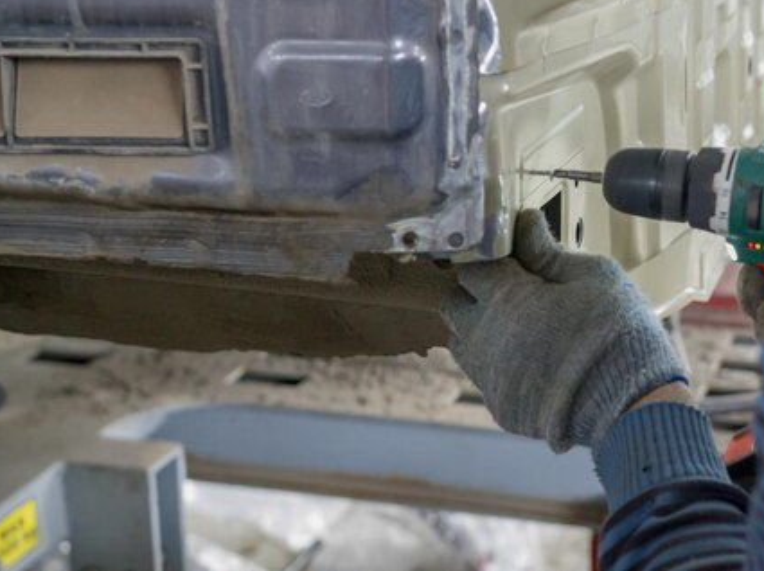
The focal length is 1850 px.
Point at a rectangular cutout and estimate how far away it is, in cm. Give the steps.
Pixel: (99, 99)
Endpoints: (17, 99), (182, 99)
Size in the image = 182 − 17 = 165 px
True size ≈ 10.7 cm
Distance from the camera = focal length × true size / size in the image = 1850 × 10.7 / 165 = 120.0 cm
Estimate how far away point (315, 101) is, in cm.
116.9
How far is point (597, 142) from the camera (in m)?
1.478
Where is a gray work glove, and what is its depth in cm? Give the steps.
Pixel: (556, 340)
Endpoints: (459, 268), (639, 399)
Size in the image = √((639 − 459)² + (399 − 268)²) = 223 px
True size ≈ 14.7 cm
Distance from the camera = focal length × true size / size in the image = 1850 × 14.7 / 223 = 122.0 cm
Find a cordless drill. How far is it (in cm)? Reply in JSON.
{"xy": [730, 191], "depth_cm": 127.4}
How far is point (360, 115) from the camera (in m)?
1.170
